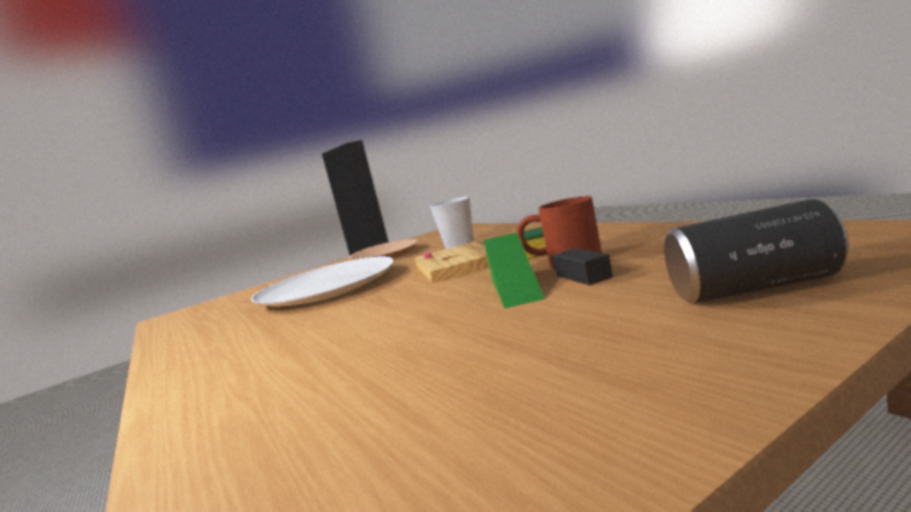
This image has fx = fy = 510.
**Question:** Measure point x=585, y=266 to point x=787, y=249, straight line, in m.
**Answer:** 0.191 meters.

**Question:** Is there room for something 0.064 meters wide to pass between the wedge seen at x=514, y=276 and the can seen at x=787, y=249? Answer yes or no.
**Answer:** Yes.

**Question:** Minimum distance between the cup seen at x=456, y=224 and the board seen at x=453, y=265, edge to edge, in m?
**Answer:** 0.024 meters.

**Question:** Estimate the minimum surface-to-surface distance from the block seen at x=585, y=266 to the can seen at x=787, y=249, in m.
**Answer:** 0.089 meters.

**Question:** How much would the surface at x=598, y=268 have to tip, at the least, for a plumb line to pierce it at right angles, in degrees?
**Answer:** 90°.

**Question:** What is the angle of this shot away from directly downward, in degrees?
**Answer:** 79°.

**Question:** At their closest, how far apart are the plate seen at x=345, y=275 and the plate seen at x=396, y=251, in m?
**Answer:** 0.026 meters.

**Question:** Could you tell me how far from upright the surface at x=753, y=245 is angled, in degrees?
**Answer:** 24°.

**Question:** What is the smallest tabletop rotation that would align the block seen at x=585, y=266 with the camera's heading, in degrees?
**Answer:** 17°.

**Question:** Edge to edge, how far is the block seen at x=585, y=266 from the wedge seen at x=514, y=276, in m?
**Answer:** 0.030 meters.

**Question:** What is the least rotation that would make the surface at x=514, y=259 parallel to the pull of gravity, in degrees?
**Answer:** 67°.

